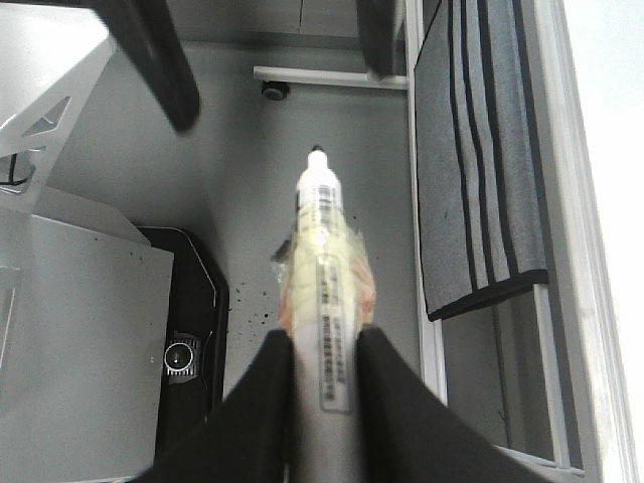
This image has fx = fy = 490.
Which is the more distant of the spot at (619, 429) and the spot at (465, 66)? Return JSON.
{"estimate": "spot at (465, 66)"}

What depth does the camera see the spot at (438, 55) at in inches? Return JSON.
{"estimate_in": 24.7}

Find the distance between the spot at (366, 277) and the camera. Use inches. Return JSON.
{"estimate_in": 5.1}

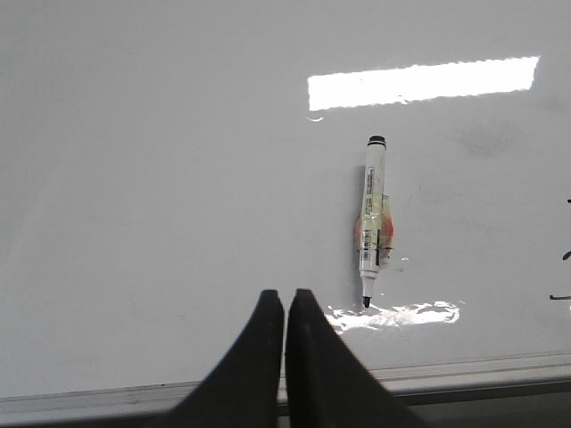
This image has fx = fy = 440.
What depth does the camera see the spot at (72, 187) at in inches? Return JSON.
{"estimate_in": 14.6}

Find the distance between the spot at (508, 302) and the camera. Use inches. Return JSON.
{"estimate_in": 13.4}

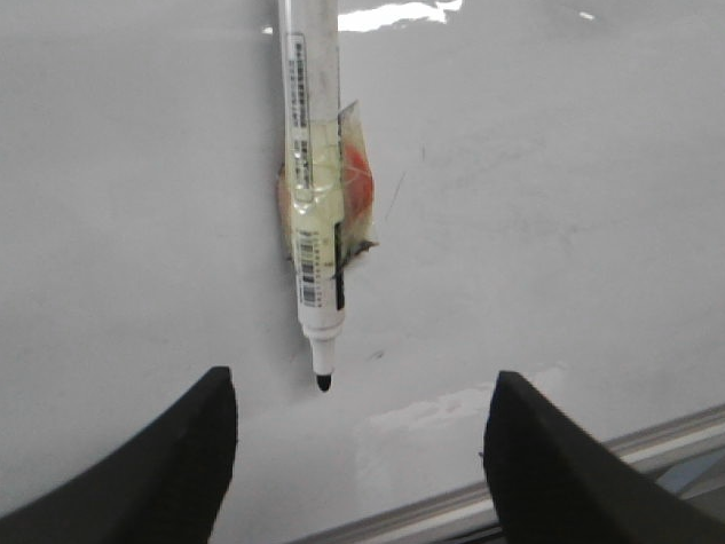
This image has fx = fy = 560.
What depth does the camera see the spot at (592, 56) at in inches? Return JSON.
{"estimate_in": 7.1}

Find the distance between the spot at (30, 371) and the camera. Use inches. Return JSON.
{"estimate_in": 7.0}

